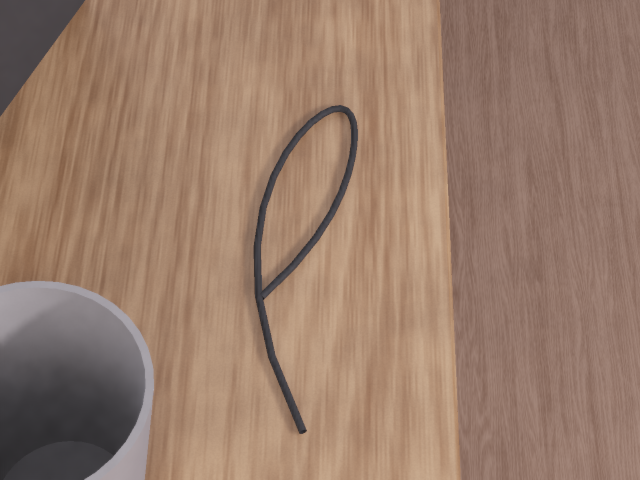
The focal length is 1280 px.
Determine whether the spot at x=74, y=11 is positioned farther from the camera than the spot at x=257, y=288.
yes

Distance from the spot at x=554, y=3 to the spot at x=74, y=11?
roughly 46.3 inches

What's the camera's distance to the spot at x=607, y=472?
The camera is 53.4 inches from the spot at x=607, y=472.

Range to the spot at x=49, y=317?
That's 19.2 inches.

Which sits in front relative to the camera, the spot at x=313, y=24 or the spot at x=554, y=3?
The spot at x=313, y=24, it seems.

